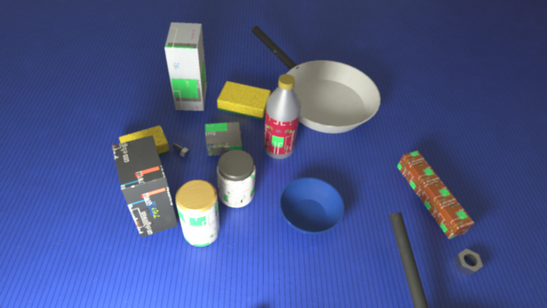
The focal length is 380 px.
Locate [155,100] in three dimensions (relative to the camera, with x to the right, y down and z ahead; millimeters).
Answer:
(-285, -129, 926)

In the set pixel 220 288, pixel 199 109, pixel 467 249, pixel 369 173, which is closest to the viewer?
pixel 220 288

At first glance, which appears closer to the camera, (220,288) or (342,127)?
(220,288)

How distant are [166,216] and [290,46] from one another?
2.107 feet

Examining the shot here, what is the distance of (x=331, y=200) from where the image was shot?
75.6cm

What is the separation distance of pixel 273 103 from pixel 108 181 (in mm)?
366

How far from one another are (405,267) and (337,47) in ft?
2.265

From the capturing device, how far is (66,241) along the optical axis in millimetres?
684

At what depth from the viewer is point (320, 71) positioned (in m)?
1.006

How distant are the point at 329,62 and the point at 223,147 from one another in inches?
15.23

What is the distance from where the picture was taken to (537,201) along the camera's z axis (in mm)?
813

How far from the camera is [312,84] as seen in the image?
39.36 inches

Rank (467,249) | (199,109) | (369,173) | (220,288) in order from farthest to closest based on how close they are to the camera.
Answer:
(199,109), (369,173), (467,249), (220,288)

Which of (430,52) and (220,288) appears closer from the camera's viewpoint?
(220,288)

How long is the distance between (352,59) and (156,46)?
549mm

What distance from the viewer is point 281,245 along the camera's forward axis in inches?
27.85

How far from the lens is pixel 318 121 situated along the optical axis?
2.995 feet

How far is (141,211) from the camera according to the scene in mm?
640

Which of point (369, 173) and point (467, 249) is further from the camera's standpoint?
point (369, 173)

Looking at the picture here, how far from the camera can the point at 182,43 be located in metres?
0.787

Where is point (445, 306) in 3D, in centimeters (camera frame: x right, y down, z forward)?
(29.5, 26.1, 65.6)

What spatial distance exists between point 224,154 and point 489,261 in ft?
1.750

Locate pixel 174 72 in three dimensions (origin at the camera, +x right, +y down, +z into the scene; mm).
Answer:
(-212, -175, 824)
